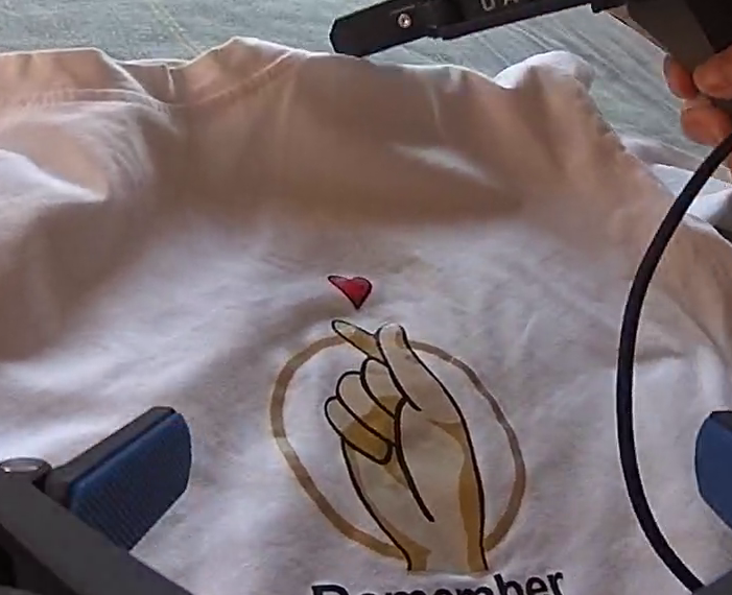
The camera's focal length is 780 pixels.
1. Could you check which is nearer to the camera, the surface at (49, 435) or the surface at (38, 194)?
surface at (49, 435)
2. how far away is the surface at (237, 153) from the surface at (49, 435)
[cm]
12.9
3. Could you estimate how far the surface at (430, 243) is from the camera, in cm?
29.2
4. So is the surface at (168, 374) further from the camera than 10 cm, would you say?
Yes.
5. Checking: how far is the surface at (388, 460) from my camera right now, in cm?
21.3
